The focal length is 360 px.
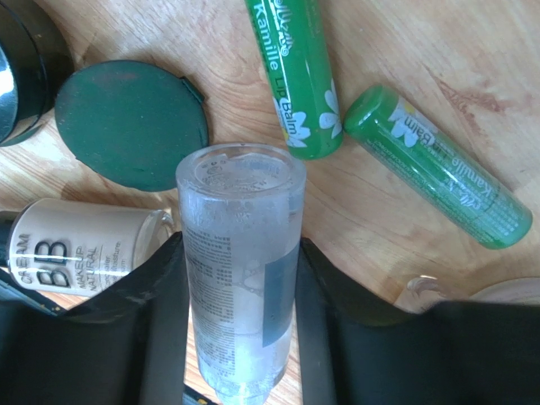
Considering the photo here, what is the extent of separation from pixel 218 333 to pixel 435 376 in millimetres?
93

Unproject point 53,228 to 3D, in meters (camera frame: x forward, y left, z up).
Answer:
(0.131, 0.081, -0.010)

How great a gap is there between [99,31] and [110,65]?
0.051 feet

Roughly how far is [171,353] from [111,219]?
0.233 feet

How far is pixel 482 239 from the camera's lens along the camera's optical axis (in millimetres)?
123

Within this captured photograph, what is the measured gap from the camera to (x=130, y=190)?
14.6 centimetres

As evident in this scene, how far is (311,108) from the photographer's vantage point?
0.109m

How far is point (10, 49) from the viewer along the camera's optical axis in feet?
0.295

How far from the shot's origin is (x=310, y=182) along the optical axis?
13.7 centimetres

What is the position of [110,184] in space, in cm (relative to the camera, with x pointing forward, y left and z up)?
(14.5, 6.6, 0.7)

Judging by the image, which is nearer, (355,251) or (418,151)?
(418,151)

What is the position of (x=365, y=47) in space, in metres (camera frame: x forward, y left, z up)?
(0.112, -0.029, 0.047)

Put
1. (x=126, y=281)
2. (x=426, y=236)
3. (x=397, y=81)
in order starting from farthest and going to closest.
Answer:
1. (x=426, y=236)
2. (x=397, y=81)
3. (x=126, y=281)

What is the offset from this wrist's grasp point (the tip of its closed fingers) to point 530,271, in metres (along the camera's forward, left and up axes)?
(0.001, -0.113, -0.011)

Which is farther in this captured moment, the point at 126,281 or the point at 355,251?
the point at 355,251

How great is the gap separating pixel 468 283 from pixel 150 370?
5.43 inches

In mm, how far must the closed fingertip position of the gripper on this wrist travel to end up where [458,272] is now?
88

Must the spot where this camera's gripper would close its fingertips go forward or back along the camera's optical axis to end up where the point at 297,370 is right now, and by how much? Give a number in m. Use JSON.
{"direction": "forward", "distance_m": 0.047}

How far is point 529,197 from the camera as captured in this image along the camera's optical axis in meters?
0.133

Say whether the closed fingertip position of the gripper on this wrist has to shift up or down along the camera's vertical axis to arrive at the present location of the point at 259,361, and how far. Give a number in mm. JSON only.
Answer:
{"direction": "down", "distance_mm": 39}

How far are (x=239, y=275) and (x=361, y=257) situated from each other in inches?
2.58

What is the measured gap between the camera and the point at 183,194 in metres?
0.105

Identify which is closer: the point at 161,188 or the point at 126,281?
the point at 126,281

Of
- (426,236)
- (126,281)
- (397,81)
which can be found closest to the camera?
(126,281)

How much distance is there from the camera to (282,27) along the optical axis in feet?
0.329

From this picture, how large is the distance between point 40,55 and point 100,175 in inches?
2.08

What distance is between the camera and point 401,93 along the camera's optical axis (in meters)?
0.119
